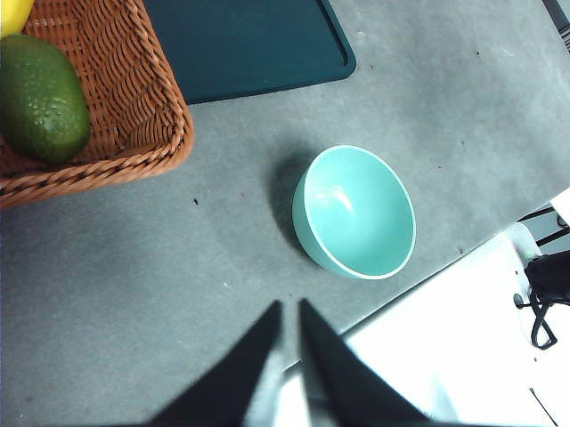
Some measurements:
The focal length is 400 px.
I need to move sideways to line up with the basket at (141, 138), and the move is 11.0 cm to the left.
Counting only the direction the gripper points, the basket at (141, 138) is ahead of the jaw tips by 18.9 cm.
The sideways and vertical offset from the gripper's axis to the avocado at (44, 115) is 14.4 cm to the left and 4.2 cm up.
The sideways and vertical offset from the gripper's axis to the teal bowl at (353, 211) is 6.1 cm to the right and 6.8 cm down.
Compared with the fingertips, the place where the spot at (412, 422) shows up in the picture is lower.
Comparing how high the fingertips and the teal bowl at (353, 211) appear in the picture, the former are lower.
